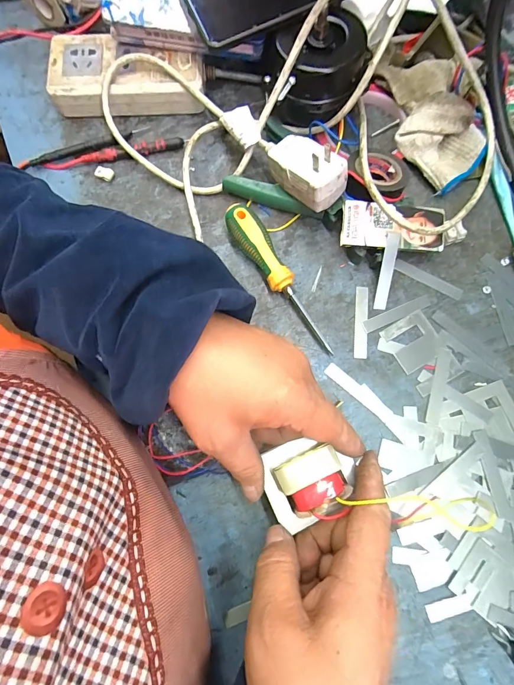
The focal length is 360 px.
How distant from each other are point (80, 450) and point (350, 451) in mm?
167

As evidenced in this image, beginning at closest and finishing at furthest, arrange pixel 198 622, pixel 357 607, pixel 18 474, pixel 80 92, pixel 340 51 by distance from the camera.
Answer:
pixel 18 474 → pixel 357 607 → pixel 198 622 → pixel 340 51 → pixel 80 92

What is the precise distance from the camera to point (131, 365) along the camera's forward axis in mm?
201

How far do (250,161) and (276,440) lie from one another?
0.265 metres

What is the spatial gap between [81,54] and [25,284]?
0.283 metres

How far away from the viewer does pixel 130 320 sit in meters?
0.196

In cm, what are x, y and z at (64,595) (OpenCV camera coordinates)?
(-8.0, 10.5, 14.8)

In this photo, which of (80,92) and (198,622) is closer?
(198,622)

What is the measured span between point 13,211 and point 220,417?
193mm

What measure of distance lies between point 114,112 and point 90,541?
1.277ft

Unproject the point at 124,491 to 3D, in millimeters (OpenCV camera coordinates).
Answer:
(-73, 82, 197)

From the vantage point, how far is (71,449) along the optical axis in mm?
186

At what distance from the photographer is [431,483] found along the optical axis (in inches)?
11.32

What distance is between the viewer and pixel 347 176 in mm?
293

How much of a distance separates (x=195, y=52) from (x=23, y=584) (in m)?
0.431

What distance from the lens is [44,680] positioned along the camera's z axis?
0.131m

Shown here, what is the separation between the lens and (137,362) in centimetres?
20.0

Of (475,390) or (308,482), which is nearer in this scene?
(308,482)

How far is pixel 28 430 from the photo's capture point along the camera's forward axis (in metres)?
0.175

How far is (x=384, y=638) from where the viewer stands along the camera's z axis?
0.589 feet

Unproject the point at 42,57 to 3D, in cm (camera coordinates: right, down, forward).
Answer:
(-24.0, -31.9, 39.9)

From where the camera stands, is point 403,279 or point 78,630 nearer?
point 78,630

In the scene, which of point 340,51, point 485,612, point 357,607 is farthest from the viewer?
point 340,51
